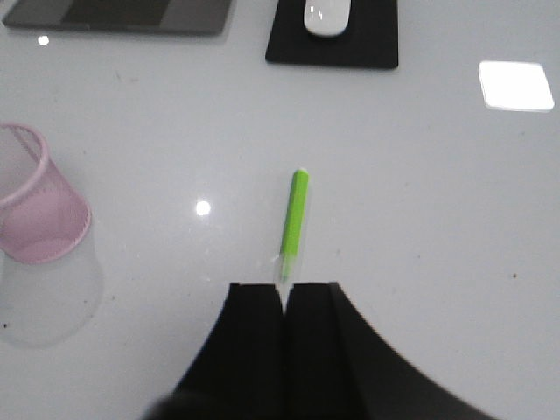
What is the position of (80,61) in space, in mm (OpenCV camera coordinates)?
(-246, -173, 544)

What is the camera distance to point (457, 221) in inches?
16.02

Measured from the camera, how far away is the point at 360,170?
442 mm

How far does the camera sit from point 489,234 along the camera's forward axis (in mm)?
399

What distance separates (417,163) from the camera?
0.44 m

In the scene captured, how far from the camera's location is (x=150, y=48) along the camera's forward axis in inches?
21.79

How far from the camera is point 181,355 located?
349 millimetres

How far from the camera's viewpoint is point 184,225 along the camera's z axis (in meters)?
0.41

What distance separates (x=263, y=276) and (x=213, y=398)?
12.22 inches

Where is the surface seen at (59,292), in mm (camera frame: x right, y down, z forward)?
(-190, 81, 381)

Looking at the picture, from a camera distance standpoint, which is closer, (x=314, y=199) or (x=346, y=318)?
(x=346, y=318)

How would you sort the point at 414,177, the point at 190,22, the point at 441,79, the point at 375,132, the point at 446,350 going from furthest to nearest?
1. the point at 190,22
2. the point at 441,79
3. the point at 375,132
4. the point at 414,177
5. the point at 446,350

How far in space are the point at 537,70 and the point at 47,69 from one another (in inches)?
23.23

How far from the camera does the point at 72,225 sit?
39.0 cm

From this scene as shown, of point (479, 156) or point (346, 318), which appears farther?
point (479, 156)

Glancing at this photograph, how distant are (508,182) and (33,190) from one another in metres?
0.42

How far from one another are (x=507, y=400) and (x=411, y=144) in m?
0.25

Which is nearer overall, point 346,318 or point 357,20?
point 346,318

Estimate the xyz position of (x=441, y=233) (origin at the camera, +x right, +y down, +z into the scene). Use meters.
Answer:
(0.152, 0.031, 0.401)

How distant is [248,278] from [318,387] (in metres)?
0.30

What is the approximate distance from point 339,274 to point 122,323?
18.9 centimetres

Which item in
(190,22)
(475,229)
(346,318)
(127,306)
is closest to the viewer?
(346,318)

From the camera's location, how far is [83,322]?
366 millimetres
